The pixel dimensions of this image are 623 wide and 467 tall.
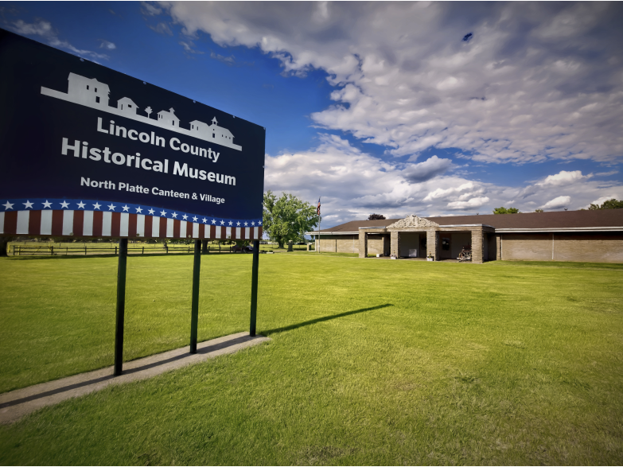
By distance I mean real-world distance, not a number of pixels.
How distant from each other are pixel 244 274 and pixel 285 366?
1283 centimetres

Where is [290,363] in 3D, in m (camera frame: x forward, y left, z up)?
(4.67, 0.33, -2.08)

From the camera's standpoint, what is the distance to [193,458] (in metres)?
2.69

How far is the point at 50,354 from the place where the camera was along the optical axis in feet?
16.7

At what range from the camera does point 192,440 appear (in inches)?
116

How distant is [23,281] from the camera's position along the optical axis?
12.8m

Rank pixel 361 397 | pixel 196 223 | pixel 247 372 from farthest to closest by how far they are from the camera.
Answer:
pixel 196 223, pixel 247 372, pixel 361 397

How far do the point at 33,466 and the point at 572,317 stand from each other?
10.4m

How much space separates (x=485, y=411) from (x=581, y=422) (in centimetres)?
98

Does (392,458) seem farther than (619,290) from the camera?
No

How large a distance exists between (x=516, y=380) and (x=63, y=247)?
4638cm

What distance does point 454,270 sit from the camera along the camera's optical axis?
20186mm

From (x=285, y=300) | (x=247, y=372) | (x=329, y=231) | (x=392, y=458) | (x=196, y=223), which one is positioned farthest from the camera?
(x=329, y=231)

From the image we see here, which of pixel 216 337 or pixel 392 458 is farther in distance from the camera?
pixel 216 337

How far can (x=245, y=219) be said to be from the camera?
6.03 meters

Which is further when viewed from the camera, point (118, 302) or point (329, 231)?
point (329, 231)

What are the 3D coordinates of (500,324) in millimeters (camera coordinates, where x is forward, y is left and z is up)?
(6827, -4556, -2189)

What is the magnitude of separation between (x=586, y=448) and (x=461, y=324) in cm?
416

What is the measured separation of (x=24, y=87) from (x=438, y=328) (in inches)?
314

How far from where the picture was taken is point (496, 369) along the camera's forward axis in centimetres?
441

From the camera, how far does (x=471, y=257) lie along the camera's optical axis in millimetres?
28410

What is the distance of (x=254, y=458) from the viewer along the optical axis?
2670mm

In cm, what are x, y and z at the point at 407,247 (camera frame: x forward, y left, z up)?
(3715, -1252, -187)
